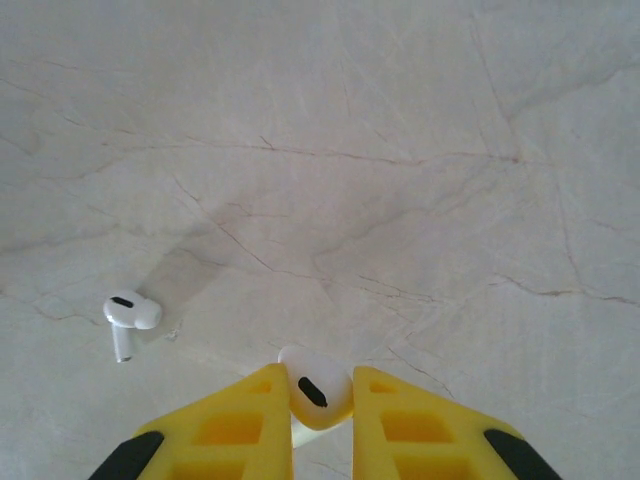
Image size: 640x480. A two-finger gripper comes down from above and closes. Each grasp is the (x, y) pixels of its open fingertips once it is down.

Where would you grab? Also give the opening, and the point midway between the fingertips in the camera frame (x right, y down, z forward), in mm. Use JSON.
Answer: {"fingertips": [[127, 343], [147, 270]], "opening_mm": 35, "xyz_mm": [-78, 29, 172]}

